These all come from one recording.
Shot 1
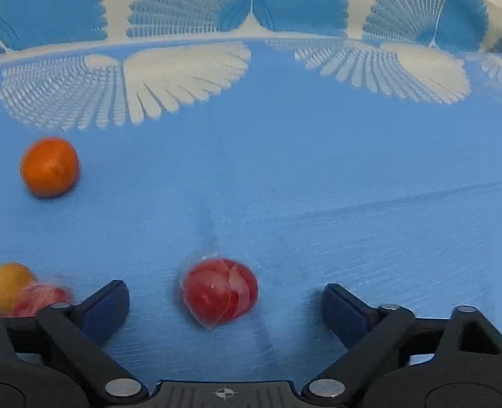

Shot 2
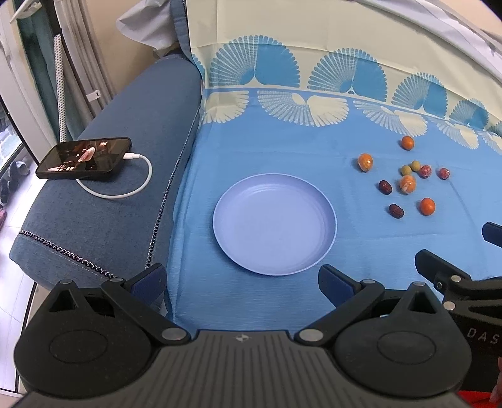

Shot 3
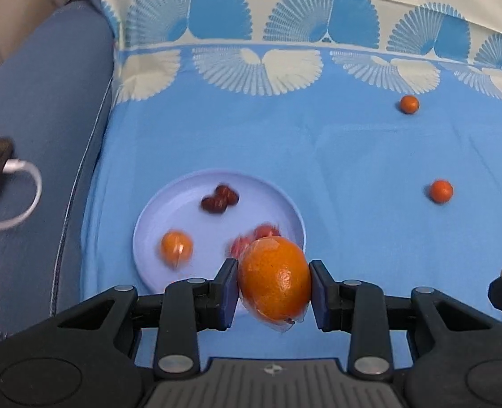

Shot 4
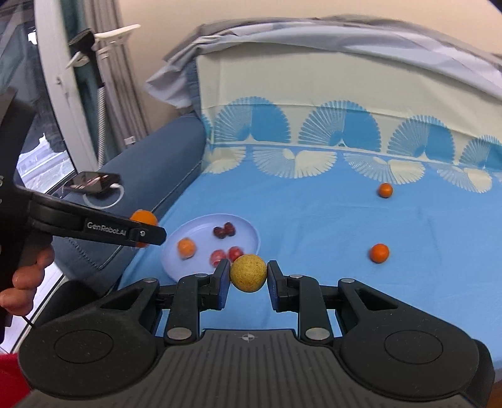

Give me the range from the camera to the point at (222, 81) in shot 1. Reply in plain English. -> I'd say 0.293 m.
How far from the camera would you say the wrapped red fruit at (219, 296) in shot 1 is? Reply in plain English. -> About 0.137 m.
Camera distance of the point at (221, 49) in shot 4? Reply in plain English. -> I'd say 0.671 m.
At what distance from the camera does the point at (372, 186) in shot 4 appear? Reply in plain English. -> Its depth is about 0.573 m.
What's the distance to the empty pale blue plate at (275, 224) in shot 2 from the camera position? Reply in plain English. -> The depth is 0.392 m.
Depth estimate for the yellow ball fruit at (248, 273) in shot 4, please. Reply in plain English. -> Approximately 0.127 m.
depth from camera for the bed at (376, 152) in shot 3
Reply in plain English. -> Estimated at 0.510 m.
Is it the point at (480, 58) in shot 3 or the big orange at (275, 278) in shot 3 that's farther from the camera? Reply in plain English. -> The point at (480, 58) in shot 3 sits farther back.
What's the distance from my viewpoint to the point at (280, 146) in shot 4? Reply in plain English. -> The depth is 0.770 m.
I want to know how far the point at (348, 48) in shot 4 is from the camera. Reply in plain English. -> Somewhere near 0.551 m.
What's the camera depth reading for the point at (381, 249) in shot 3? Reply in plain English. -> That's 0.400 m.
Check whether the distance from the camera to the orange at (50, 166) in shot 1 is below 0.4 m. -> yes
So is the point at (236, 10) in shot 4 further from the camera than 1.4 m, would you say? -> no
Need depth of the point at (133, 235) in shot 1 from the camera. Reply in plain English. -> That's 0.171 m.
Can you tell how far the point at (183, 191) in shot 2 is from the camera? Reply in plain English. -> It's roughly 0.441 m from the lens.
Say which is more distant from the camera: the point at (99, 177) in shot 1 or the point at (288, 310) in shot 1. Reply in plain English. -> The more distant is the point at (99, 177) in shot 1.
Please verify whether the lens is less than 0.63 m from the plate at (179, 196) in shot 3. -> yes
